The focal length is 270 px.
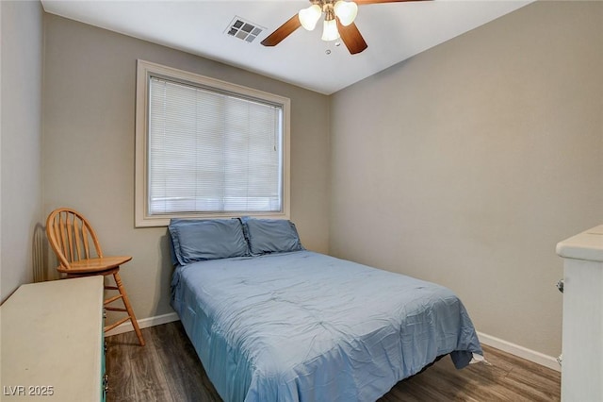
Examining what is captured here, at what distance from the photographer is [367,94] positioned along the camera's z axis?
3316 mm

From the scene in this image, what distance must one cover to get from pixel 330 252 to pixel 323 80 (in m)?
2.33

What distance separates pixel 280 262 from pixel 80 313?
1.49 meters

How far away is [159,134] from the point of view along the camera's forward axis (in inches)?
104

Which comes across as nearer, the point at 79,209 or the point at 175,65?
the point at 79,209

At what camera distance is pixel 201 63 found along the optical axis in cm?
286

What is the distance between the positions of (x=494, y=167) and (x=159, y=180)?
3.04 metres

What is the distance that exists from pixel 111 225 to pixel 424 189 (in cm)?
297

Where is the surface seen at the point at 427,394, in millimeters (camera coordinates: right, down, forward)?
(776, 1195, 1657)

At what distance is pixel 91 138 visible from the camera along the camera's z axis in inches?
91.4

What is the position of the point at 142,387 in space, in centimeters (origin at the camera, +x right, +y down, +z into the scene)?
(-100, 117, 170)

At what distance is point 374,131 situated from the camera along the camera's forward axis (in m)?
3.24

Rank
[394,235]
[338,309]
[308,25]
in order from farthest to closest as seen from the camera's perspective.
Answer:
[394,235] → [308,25] → [338,309]

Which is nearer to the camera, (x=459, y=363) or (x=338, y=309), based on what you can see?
(x=338, y=309)

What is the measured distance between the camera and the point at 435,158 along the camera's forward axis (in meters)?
2.63

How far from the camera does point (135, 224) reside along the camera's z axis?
2496mm

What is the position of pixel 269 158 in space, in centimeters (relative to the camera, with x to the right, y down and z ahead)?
(-40, -55, 342)

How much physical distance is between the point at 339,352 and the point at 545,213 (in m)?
1.92

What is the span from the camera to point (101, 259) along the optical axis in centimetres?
212

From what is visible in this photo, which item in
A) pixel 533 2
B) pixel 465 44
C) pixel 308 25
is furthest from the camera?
pixel 465 44

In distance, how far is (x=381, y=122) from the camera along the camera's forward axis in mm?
3162

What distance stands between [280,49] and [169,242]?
7.27ft

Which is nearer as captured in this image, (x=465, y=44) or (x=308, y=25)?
(x=308, y=25)
